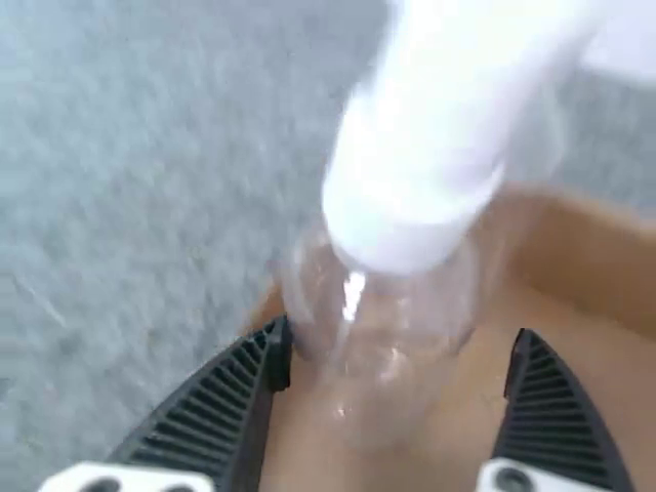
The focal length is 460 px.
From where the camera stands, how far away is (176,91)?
0.855 feet

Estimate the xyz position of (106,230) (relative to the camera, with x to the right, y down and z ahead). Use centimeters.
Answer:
(-10.4, -0.7, 20.9)

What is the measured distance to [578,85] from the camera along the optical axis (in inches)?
10.24

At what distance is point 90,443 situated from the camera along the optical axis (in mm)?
159

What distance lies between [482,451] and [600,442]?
82mm

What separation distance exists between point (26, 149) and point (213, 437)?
22.0 centimetres

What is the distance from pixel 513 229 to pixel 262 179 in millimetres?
119

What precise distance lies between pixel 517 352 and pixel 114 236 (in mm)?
174

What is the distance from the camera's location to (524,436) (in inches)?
3.44

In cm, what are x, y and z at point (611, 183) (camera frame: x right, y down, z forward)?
(13.2, -3.0, 22.4)

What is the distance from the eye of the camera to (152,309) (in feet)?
0.615

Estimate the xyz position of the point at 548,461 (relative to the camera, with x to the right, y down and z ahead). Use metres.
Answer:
(0.037, 0.038, 0.081)

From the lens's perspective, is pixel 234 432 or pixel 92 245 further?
pixel 92 245

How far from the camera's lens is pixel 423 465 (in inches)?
6.17

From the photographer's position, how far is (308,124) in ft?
0.810

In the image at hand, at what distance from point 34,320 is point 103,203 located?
61 mm

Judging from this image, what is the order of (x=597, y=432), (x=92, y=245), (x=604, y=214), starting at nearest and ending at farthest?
(x=597, y=432) < (x=604, y=214) < (x=92, y=245)

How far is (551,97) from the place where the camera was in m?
0.256

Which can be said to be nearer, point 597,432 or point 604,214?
point 597,432

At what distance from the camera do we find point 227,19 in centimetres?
29.7

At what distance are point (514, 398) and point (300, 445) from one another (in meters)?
0.092

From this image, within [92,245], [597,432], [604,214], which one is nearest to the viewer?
[597,432]
